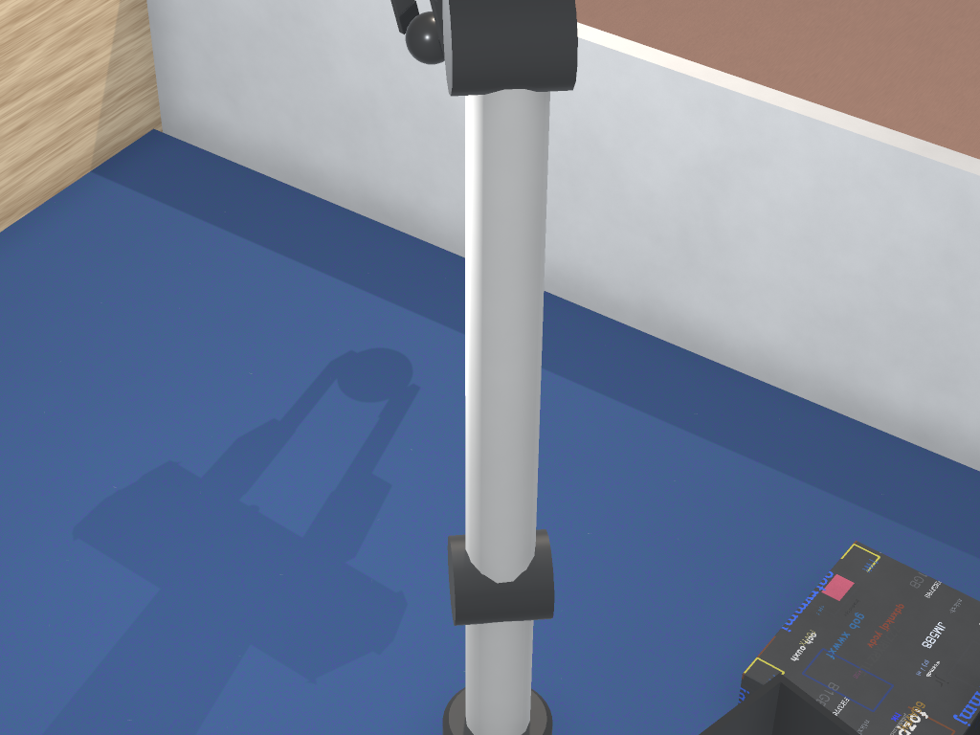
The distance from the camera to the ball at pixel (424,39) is 153 centimeters.
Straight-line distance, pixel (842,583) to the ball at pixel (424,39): 54 centimeters.
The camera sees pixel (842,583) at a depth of 137 centimeters.
